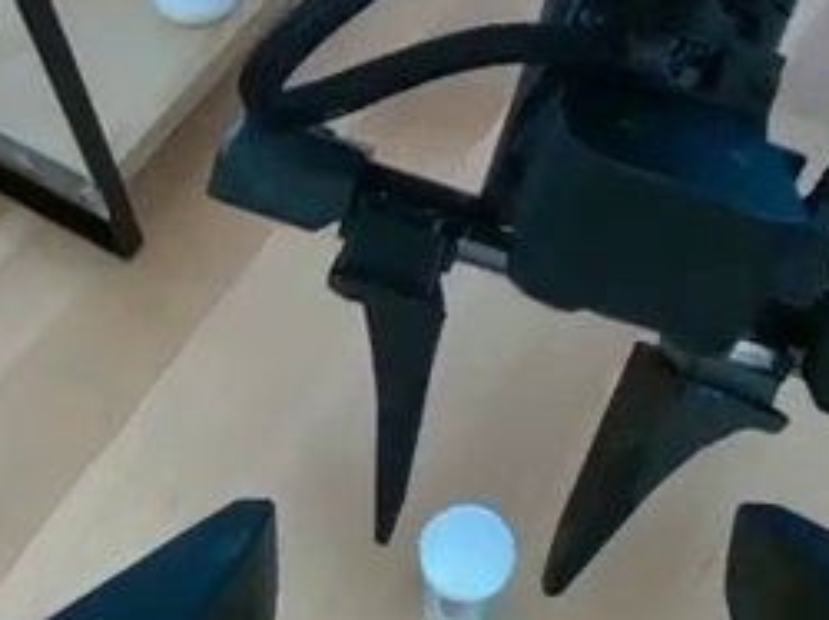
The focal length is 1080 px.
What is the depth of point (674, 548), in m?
0.362
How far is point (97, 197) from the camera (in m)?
0.370
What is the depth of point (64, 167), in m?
0.371
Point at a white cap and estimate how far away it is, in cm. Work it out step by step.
Pixel: (465, 542)
Endpoints: (419, 553), (515, 553)
Size in pixels = 515 - 419 = 96 px
Real size ~ 2.7 cm
Depth = focal length * real size / size in pixels = 1080 * 2.7 / 96 = 30.4 cm
